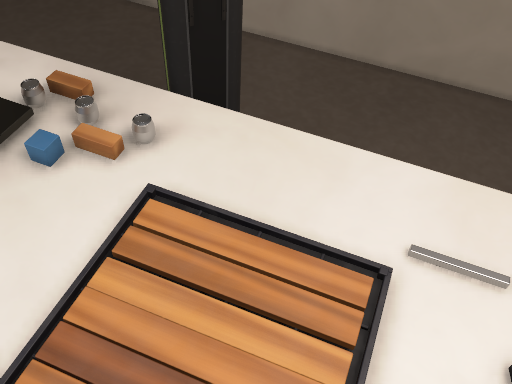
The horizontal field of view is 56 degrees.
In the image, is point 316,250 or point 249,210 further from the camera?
point 249,210

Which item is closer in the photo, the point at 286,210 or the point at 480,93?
the point at 286,210

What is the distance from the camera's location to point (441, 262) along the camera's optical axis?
0.79 m

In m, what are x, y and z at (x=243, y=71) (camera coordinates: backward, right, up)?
(-2.401, -0.062, 0.599)

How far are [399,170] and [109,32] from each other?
210.6 cm

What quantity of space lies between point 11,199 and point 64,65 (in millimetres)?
404

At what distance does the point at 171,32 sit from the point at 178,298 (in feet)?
2.72

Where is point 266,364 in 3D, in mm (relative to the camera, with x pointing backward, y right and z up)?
(-642, 14, -229)

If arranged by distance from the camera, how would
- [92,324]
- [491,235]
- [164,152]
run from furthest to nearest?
1. [164,152]
2. [491,235]
3. [92,324]

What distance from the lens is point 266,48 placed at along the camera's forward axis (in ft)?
8.35

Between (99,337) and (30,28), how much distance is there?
239.3 cm

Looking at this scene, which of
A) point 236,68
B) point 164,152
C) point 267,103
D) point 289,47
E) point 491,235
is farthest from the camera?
point 289,47

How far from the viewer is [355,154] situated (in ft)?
3.17

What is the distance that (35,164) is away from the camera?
0.91m

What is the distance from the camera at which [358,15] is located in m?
2.34

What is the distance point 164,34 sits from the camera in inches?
51.53

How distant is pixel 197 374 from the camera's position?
0.63 m

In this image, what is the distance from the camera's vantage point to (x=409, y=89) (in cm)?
237.1

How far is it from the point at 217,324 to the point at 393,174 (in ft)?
1.53

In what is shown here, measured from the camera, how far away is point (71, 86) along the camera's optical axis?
1007 millimetres

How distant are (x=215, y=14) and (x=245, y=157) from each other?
539 millimetres

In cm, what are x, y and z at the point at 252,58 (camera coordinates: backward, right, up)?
(-247.9, -1.8, 68.5)
